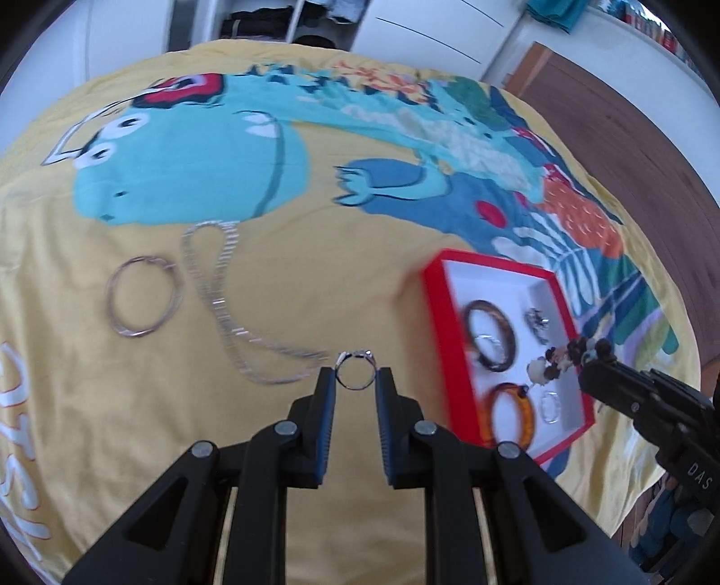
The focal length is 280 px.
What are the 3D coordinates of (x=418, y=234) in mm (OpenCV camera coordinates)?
(66, -73, 285)

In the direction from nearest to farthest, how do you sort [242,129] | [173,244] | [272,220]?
[173,244], [272,220], [242,129]

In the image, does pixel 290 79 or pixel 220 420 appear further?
pixel 290 79

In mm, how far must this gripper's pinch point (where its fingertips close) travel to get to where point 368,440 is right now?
80

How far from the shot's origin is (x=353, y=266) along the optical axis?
24.0 cm

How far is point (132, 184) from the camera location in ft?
0.67

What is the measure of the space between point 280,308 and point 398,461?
15.8cm

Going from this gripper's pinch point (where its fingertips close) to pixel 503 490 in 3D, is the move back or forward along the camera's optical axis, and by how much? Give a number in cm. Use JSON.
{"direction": "back", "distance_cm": 8.0}

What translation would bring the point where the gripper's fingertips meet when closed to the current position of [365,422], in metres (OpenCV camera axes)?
(0.006, 0.051, 0.055)

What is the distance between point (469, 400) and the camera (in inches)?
7.26

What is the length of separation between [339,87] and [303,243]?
0.46 m

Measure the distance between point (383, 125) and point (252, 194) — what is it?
272 mm

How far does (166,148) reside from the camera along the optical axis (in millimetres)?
243

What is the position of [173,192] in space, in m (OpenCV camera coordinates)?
(-0.184, -0.112, 0.217)

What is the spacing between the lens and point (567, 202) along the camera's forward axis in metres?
0.48

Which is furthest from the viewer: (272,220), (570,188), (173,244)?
(570,188)

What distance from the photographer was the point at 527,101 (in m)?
0.84

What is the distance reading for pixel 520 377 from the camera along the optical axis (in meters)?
0.25

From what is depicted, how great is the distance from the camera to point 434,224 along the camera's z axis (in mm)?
301

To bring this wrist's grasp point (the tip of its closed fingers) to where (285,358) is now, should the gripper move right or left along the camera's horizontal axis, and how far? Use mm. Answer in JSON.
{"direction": "left", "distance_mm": 50}

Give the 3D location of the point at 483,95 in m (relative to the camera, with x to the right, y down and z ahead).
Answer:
(0.425, -0.693, 0.653)

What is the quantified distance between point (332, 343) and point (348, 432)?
0.07 metres

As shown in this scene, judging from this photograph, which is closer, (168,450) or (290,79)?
(168,450)

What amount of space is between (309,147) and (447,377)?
1.013 feet

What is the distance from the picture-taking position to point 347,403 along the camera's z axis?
188 millimetres

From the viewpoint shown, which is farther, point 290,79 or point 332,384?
point 290,79

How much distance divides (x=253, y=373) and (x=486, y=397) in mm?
197
